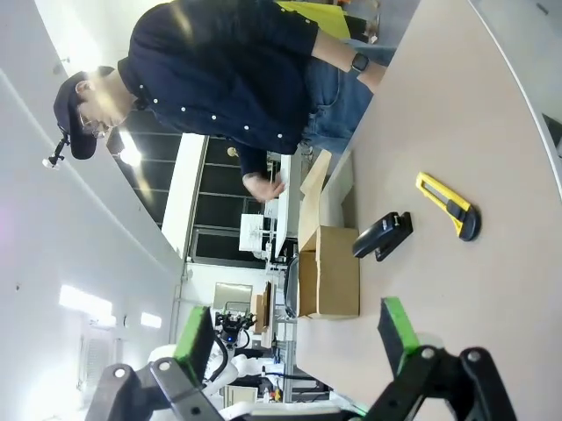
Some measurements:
[request] Which of these is closer to the viewer: pixel 218,182 or pixel 77,379?
[reply] Pixel 77,379 is nearer.
[request] For this photo, is pixel 274,376 or pixel 227,260 closer to the camera?
[reply] Should be pixel 274,376.
[request] So is pixel 551,181 further from the camera than 0.09 metres, would you say? Return a boolean.
[reply] True
